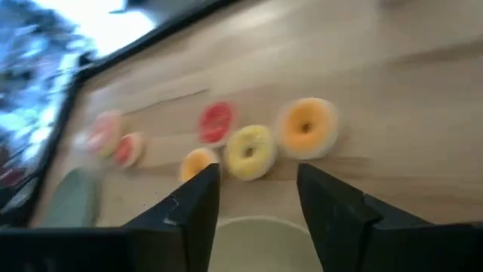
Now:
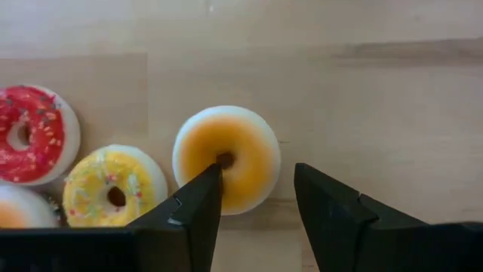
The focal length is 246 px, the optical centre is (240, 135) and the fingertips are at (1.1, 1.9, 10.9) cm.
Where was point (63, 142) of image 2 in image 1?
[231, 123]
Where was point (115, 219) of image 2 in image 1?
[248, 160]
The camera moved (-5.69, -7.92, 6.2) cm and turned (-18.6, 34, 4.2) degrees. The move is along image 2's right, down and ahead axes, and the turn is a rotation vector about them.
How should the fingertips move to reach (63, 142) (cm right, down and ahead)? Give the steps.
In image 1: (231, 123)
Lens distortion: small
Corrected for the turn = (231, 123) rotated by (18.6, -34, -4.2) degrees = (45, 29)
Disparity in y = 29 - 142 = -113 px
Pixels from centre = 29 - 135 = -106 px
Depth = (focal length * move down - pixels from centre * move ahead) / disparity = (246 * (-7.92) - (-106) * 6.2) / (-113) = (-1948.32 - (-657.2)) / (-113) = -1291.12 / (-113) = 11.4 cm
Right of the camera = (x - centre x) * depth / focal length = (63 - 240) * 11.4 / 246 = -8.2 cm
Down from the camera = (y - centre y) * depth / focal length = (142 - 135) * 11.4 / 246 = 0.3 cm
Offset = (right, down, depth) - fingertips = (-8.2, 0.3, 11.4) - (1.1, 1.9, 10.9) = (-9.3, -1.6, 0.5) cm
Between the fingers? no
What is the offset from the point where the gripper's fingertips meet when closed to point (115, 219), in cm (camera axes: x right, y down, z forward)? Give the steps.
In image 1: (248, 160)
Lens distortion: small
Corrected for the turn = (248, 160) rotated by (18.6, -34, -4.2) degrees = (81, 79)
Disparity in y = 79 - 219 = -140 px
Pixels from centre = 79 - 135 = -56 px
Depth = (focal length * move down - pixels from centre * move ahead) / disparity = (246 * (-7.92) - (-56) * 6.2) / (-140) = (-1948.32 - (-347.2)) / (-140) = -1601.12 / (-140) = 11.4 cm
Right of the camera = (x - centre x) * depth / focal length = (115 - 240) * 11.4 / 246 = -5.8 cm
Down from the camera = (y - centre y) * depth / focal length = (219 - 135) * 11.4 / 246 = 3.9 cm
Offset = (right, down, depth) - fingertips = (-5.8, 3.9, 11.4) - (1.1, 1.9, 10.9) = (-6.9, 2.0, 0.5) cm
Between the fingers? no
